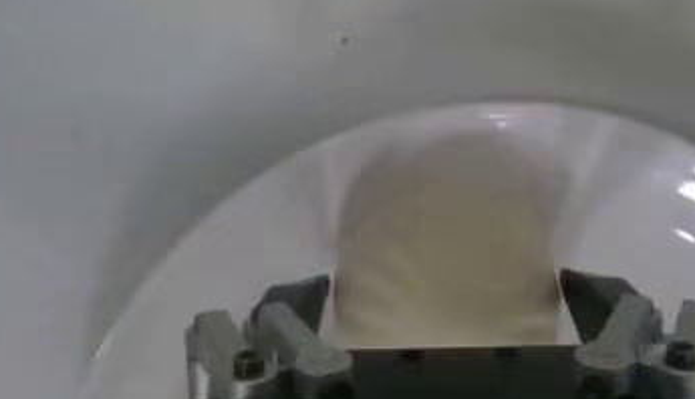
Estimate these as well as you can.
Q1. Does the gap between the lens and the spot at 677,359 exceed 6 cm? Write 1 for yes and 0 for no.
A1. 1

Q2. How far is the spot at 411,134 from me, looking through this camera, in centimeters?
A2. 23.3 cm

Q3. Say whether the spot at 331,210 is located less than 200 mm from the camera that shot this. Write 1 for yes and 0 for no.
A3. 0

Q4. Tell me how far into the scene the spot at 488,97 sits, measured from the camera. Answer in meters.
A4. 0.256 m

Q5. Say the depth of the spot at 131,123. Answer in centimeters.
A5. 26.5 cm

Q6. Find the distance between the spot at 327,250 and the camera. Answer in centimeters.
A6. 24.4 cm

